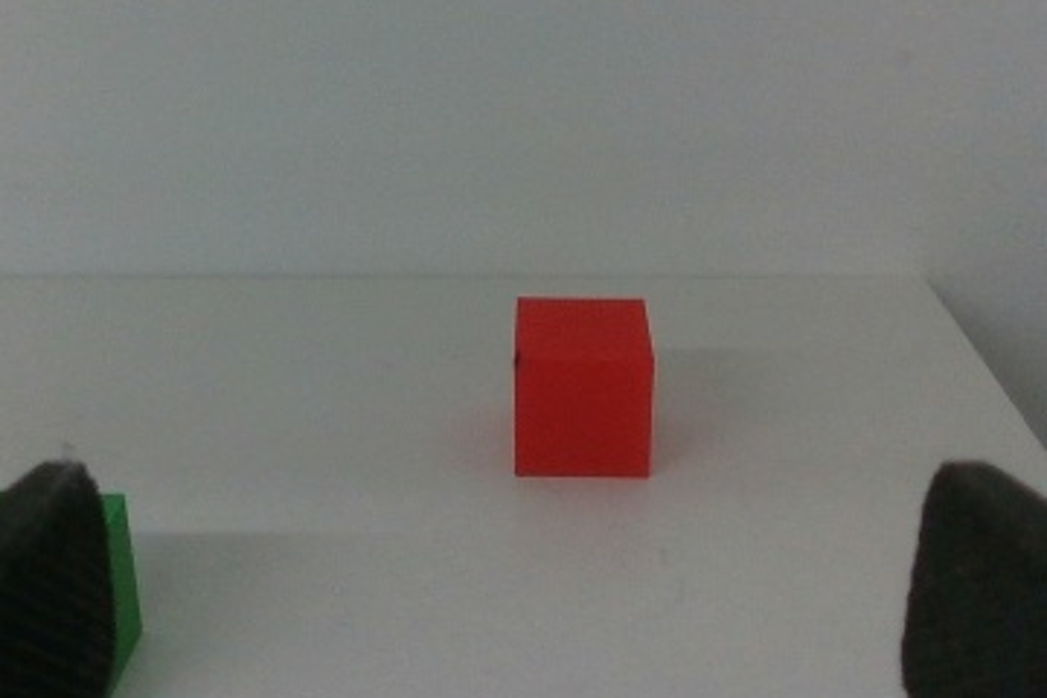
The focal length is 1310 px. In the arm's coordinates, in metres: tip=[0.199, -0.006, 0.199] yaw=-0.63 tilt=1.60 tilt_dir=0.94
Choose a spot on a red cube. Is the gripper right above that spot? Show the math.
Red cube: at (583, 388)
Where the gripper would land: below the picture
Error right in the picture ~ 0.040 m
Error up in the picture ~ 0.321 m
Picture right, in the arm's axes = (cos(yaw), sin(yaw)) = (cos(-0.63), sin(-0.63)) = (0.808, -0.589)
Picture up, in the arm's axes = (-sin(yaw), cos(yaw)) = (0.589, 0.808)
Move = error right * picture right + error up * picture up = 0.040 * (0.808, -0.589) + 0.321 * (0.589, 0.808) = (0.221, 0.236) m
Target = tip + move = (0.199, -0.006) + (0.221, 0.236) = (0.420, 0.230) m
Distance to move = sqrt(0.221**2 + 0.236**2) = 0.323 m
Lined up (within 0.02 m)? 0.323 >= 0.02, so no
